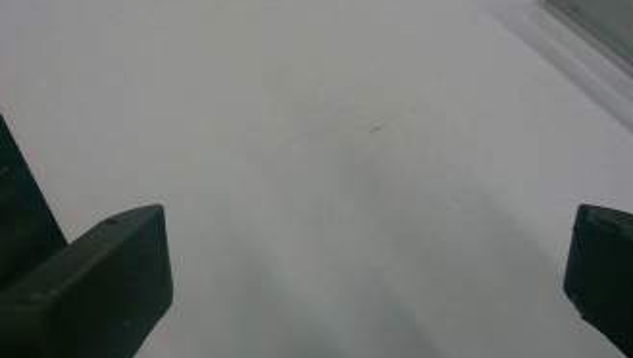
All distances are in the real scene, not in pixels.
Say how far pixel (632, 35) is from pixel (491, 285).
0.149 m.
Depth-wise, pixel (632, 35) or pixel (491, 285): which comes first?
Pixel (491, 285).
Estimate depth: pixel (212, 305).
0.142 m.
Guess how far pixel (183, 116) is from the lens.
0.179 m.
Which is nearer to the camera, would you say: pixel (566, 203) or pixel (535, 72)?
Pixel (566, 203).
